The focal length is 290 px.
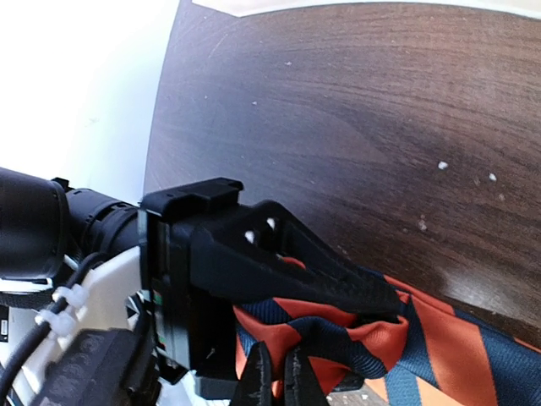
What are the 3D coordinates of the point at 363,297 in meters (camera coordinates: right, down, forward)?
(0.032, 0.034, 0.095)

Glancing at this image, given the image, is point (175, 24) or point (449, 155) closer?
point (449, 155)

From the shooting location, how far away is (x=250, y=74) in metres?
0.228

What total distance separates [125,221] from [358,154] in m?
0.123

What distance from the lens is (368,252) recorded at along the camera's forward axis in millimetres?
129

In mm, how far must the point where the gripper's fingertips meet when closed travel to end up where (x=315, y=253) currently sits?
45

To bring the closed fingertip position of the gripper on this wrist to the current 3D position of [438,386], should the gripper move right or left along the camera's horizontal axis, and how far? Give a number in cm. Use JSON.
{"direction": "right", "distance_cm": 6.2}

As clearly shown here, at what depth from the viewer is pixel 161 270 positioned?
0.105m

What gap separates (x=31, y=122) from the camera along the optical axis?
0.494 m

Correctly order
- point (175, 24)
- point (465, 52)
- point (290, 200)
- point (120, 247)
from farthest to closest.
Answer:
point (175, 24) > point (290, 200) > point (120, 247) > point (465, 52)

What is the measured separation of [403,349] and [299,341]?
4.5cm

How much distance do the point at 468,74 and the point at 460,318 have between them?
0.305 ft

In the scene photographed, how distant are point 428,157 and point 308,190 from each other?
0.248 ft

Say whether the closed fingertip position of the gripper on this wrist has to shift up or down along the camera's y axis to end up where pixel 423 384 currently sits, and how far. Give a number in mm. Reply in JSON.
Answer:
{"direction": "down", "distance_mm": 19}

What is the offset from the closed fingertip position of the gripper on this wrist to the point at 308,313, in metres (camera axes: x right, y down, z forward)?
(0.010, -0.016, 0.002)

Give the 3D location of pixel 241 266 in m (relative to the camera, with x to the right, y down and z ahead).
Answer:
(-0.011, 0.022, 0.096)

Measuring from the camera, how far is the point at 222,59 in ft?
0.917

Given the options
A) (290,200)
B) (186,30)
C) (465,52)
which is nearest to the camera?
(465,52)

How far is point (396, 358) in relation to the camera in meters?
0.094

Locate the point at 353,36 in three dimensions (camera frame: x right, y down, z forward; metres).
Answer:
(0.043, -0.090, 0.136)

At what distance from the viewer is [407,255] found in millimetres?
111

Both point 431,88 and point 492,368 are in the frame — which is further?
point 431,88

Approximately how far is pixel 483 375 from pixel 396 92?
0.121m

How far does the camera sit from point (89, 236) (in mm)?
134

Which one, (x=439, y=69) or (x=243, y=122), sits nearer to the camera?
(x=439, y=69)

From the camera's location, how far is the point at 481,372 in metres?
0.069

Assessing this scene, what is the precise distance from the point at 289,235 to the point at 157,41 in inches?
26.52
